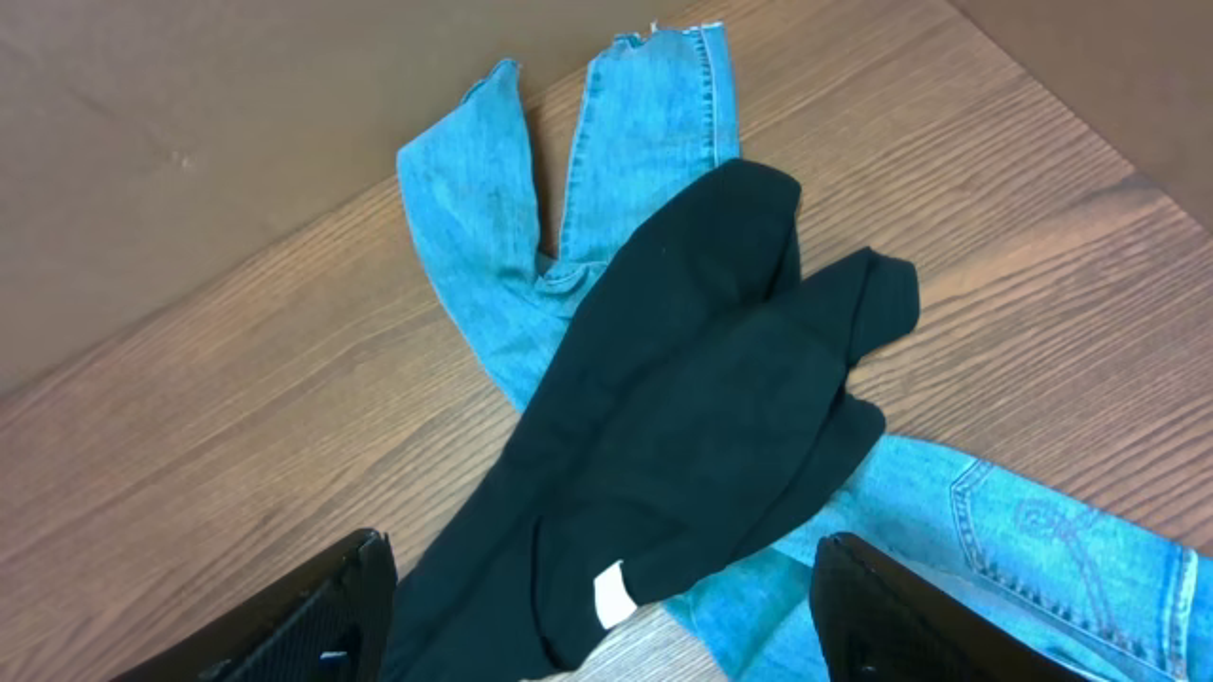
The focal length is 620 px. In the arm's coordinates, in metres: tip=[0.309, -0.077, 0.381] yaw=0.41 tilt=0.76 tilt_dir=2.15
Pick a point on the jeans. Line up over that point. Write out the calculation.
Jeans: pixel (1096, 590)
Spot straight below the gripper: (680, 548)
Error right in the image ≈ 0.253 m
Error up in the image ≈ -0.023 m
Image right, in the arm's axes = (cos(yaw), sin(yaw)) = (cos(0.41), sin(0.41)) = (0.917, 0.399)
Image up, in the arm's axes = (-sin(yaw), cos(yaw)) = (-0.399, 0.917)
Move = error right × image right + error up × image up = 0.253 × (0.917, 0.399) + (-0.023) × (-0.399, 0.917) = (0.241, 0.080) m
New position = tip + move = (0.309, -0.077) + (0.241, 0.080) = (0.550, 0.003) m
Length of the move = √(0.241² + 0.080²) = 0.254 m
Lined up already (within 0.02 m)? 0.254 ≥ 0.02, so no
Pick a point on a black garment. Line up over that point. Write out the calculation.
Black garment: pixel (692, 436)
Spot straight below the gripper: (680, 548)
Error right in the image ≈ 0.010 m
Error up in the image ≈ 0.073 m
Image right, in the arm's axes = (cos(yaw), sin(yaw)) = (cos(0.41), sin(0.41)) = (0.917, 0.399)
Image up, in the arm's axes = (-sin(yaw), cos(yaw)) = (-0.399, 0.917)
Move = error right × image right + error up × image up = 0.010 × (0.917, 0.399) + 0.073 × (-0.399, 0.917) = (-0.020, 0.071) m
New position = tip + move = (0.309, -0.077) + (-0.020, 0.071) = (0.289, -0.006) m
Length of the move = √((-0.020)² + 0.071²) = 0.074 m
Lined up already (within 0.02 m)? 0.074 ≥ 0.02, so no
